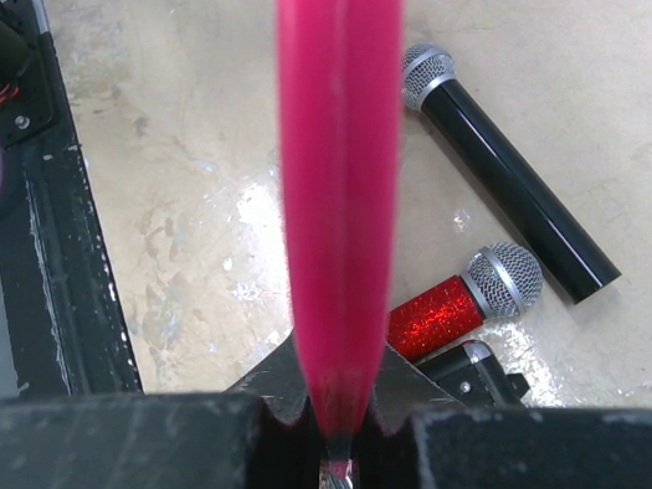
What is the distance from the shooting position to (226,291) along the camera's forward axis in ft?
1.355

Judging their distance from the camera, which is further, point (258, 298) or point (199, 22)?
point (199, 22)

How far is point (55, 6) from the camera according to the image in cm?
58.1

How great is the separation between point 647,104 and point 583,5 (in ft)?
0.338

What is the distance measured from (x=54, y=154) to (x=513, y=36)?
456mm

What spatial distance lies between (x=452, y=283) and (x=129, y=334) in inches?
11.06

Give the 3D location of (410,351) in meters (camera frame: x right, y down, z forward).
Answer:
(0.056, 0.071, 0.322)

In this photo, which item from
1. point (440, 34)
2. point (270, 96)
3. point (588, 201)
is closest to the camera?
point (588, 201)

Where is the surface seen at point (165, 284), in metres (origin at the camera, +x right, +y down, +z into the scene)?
(-0.140, 0.036, 0.432)

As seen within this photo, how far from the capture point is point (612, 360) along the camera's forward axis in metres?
0.313

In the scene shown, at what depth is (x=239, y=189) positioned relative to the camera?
1.435 ft

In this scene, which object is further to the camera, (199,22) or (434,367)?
(199,22)

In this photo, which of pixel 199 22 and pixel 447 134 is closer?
pixel 447 134

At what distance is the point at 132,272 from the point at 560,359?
36.0cm

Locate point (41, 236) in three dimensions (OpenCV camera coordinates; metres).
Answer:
(-0.276, -0.008, 0.482)

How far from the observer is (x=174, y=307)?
1.390 ft

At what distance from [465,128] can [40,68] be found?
0.466m

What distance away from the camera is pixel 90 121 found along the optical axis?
0.513 m

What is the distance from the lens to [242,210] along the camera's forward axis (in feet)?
1.411

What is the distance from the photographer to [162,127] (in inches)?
19.04

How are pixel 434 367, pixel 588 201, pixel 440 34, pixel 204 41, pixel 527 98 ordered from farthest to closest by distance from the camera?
pixel 204 41, pixel 440 34, pixel 527 98, pixel 588 201, pixel 434 367

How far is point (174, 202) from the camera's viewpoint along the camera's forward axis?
1.489ft

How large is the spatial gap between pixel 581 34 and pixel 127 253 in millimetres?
432
